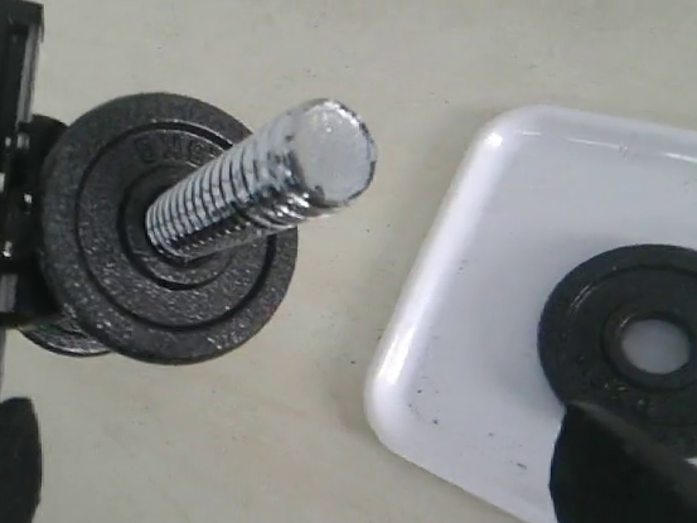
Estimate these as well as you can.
If you had to point to where the round black iron plate located at (630, 284) isn't, would you point left or right of centre? -> left
Which side of the round black iron plate located at (630, 284) do I nudge, left or right, so it ends up closer to the middle of the image? -> right
